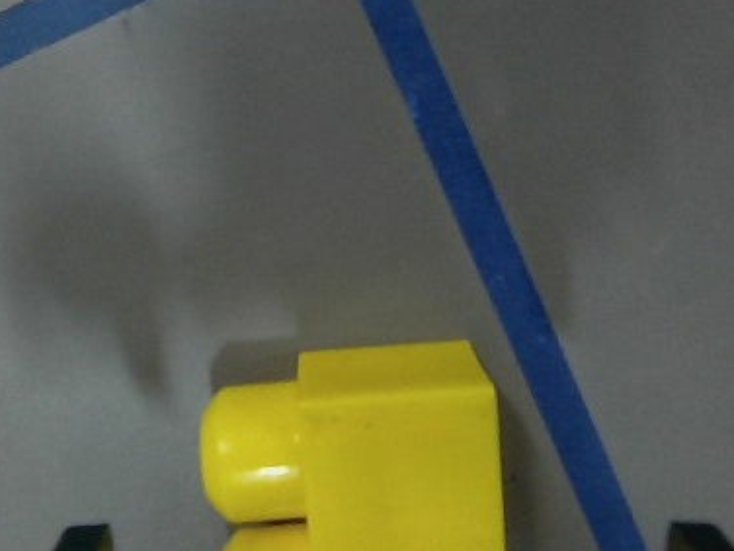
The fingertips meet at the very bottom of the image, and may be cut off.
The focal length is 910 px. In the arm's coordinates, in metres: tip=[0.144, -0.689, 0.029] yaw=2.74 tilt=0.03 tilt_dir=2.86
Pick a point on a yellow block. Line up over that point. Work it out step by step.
Yellow block: at (379, 505)
Spot straight below the gripper: (390, 516)
Error right in the image: about -0.002 m
Error up in the image: about 0.002 m
Image right, in the arm's axes = (cos(yaw), sin(yaw)) = (cos(2.74), sin(2.74)) = (-0.920, 0.391)
Image up, in the arm's axes = (-sin(yaw), cos(yaw)) = (-0.391, -0.920)
Move = error right * image right + error up * image up = -0.002 * (-0.920, 0.391) + 0.002 * (-0.391, -0.920) = (0.001, -0.003) m
New position = tip + move = (0.144, -0.689) + (0.001, -0.003) = (0.145, -0.692) m
Length of the move = sqrt(0.001^2 + (-0.003)^2) = 0.003 m
Lined up before moving (within 0.02 m)? 0.003 < 0.02, so yes
